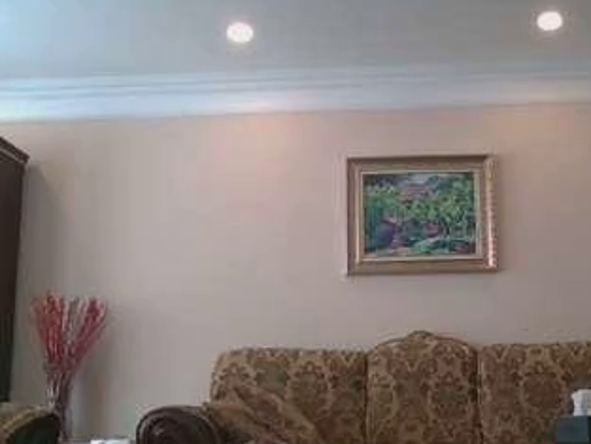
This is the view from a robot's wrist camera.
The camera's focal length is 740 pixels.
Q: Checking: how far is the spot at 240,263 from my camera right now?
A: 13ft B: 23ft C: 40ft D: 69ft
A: A: 13ft
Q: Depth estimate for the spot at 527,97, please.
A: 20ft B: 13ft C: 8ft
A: B: 13ft
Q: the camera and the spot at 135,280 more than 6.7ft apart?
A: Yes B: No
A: A: Yes
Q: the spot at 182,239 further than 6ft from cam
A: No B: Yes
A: B: Yes
